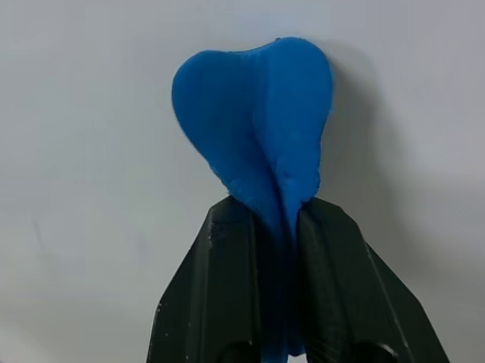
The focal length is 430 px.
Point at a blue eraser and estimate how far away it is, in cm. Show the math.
Position in the image: (251, 107)
Endpoints: (245, 52), (295, 354)
Apparent size = sqrt((295 - 245)^2 + (354 - 52)^2) = 306 px
Physical size: about 6.1 cm
Distance = focal length * physical size / apparent size = 430 * 6.1 / 306 = 8.6 cm
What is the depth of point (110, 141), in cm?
12.3
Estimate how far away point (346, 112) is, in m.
0.10
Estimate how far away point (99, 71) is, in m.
0.11
